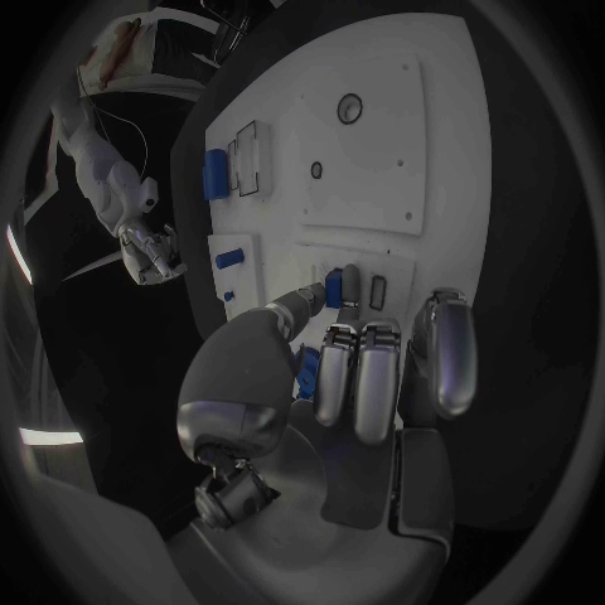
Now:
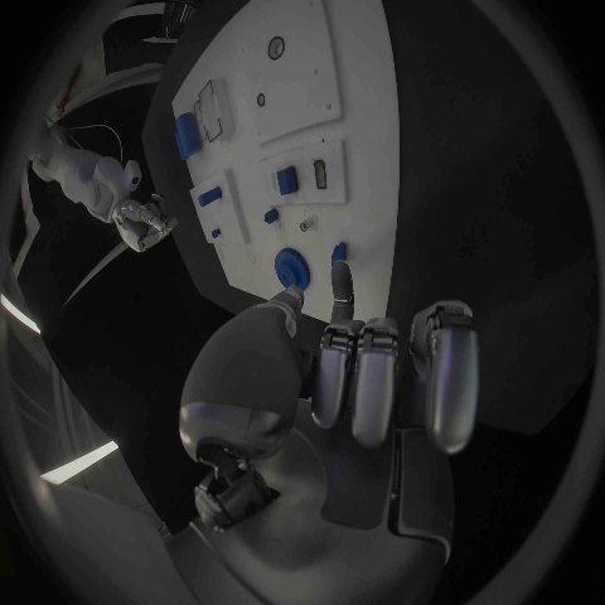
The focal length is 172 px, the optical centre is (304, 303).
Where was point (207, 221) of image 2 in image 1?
[221, 281]
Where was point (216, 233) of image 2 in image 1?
[229, 296]
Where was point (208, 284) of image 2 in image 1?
[210, 334]
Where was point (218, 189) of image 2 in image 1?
[240, 252]
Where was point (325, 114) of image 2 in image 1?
[402, 223]
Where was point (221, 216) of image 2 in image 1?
[238, 280]
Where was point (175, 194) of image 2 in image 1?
[192, 231]
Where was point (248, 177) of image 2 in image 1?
[280, 254]
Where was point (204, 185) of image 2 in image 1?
[225, 241]
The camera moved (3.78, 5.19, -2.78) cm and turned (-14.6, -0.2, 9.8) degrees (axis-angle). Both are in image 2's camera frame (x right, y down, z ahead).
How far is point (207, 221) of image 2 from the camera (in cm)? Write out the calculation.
Match in image 1: (221, 281)
Lens distortion: too large to triangulate
Estimated depth ~ 29.2 cm
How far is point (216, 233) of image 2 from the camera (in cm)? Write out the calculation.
Match in image 1: (229, 296)
Lens distortion: too large to triangulate
Estimated depth ~ 28.3 cm
